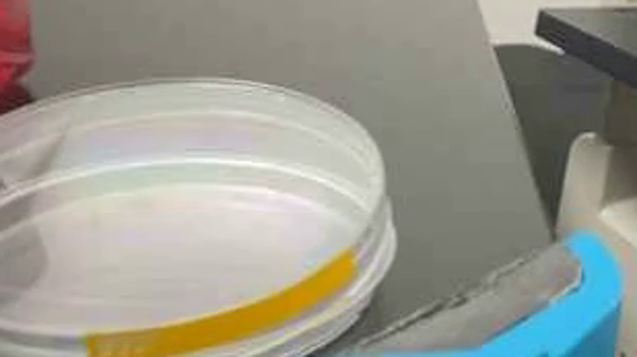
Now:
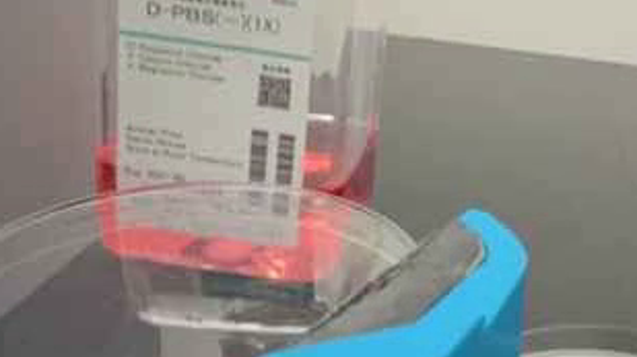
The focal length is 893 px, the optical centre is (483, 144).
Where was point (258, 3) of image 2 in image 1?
out of view
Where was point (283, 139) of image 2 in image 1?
out of view
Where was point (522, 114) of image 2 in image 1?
out of view
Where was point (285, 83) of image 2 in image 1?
out of view
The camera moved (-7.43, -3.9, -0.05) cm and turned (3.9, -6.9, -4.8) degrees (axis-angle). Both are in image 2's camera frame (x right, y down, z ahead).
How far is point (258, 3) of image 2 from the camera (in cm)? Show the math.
Match in image 1: out of view, so can't triangulate
Depth by eye ≈ 25.0 cm
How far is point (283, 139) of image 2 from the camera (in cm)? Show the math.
Match in image 1: out of view, so can't triangulate
Depth by eye ≈ 26.2 cm
